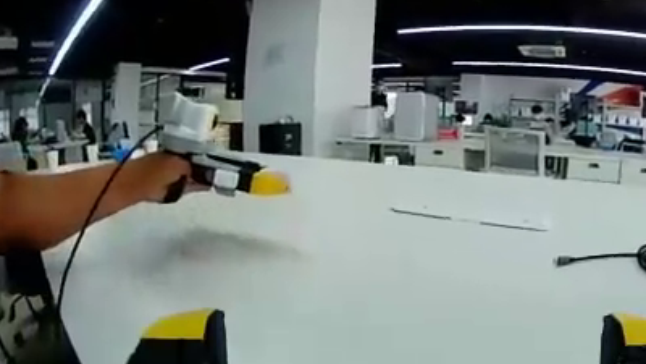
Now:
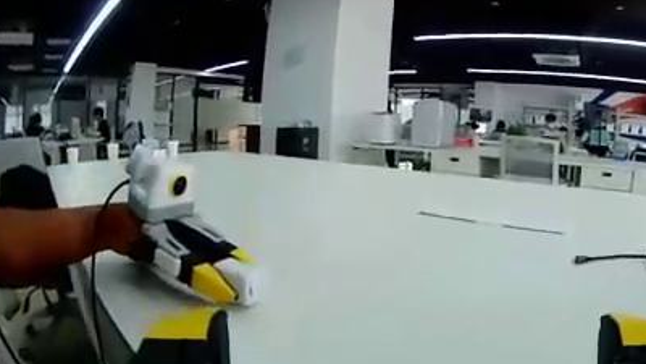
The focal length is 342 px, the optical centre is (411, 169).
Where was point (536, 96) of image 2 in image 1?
[522, 87]
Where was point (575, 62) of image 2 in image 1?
[561, 53]
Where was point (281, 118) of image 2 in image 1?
[264, 115]
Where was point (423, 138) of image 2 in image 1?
[407, 131]
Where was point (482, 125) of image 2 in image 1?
[468, 117]
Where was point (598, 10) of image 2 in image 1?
[584, 0]
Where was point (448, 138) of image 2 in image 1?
[431, 131]
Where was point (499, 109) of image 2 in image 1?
[485, 101]
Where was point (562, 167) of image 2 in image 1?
[549, 158]
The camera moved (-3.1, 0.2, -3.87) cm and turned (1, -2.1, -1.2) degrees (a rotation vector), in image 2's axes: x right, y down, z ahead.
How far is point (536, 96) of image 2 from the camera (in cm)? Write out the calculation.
Match in image 1: (522, 87)
Lens distortion: too large to triangulate
Depth ≈ 564.6 cm
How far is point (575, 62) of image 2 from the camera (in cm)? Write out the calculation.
Match in image 1: (561, 53)
Lens distortion: too large to triangulate
Depth ≈ 524.1 cm
